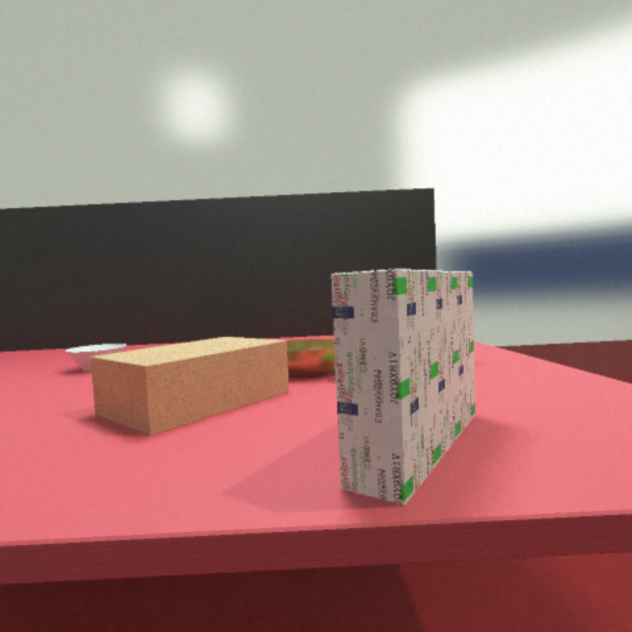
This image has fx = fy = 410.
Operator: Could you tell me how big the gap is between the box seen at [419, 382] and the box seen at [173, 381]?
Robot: about 22.2 cm
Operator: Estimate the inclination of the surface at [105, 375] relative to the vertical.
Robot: about 0 degrees
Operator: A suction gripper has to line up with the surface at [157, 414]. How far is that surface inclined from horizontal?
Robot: about 90 degrees
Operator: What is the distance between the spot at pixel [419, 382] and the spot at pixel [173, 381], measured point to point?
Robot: about 30.0 cm
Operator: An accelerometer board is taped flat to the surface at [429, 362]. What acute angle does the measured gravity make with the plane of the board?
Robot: about 0 degrees
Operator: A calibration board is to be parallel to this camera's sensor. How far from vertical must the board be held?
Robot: about 4 degrees
